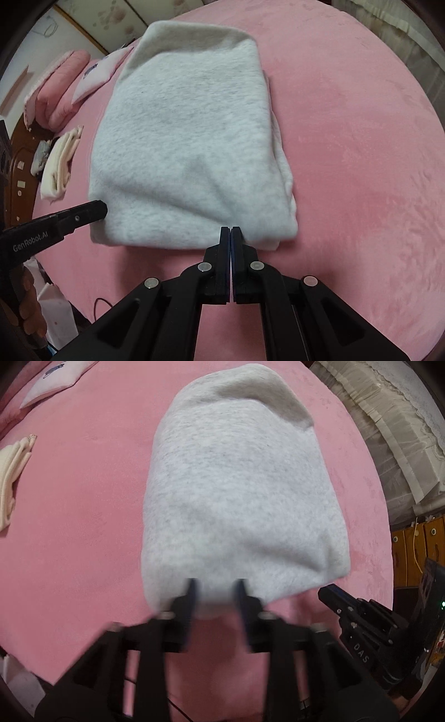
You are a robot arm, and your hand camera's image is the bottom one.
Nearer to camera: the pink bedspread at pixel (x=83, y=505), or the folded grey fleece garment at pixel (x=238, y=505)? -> the folded grey fleece garment
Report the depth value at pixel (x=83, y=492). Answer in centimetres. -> 20.5 centimetres
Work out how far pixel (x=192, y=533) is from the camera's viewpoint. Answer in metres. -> 0.125 metres
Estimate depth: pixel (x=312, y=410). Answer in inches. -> 13.2 inches
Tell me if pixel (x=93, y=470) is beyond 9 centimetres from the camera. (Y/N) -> Y
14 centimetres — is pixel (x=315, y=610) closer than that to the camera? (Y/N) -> N
